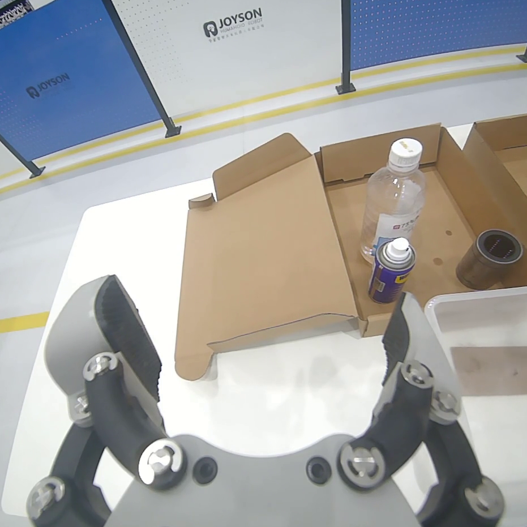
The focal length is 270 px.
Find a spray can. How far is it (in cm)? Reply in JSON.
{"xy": [391, 268], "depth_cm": 30.5}
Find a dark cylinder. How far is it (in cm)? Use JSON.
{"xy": [490, 256], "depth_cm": 30.9}
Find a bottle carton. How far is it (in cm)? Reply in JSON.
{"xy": [334, 161], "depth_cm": 47.6}
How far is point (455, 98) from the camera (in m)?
1.770
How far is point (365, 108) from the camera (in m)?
1.912
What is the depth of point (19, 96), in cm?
201.6
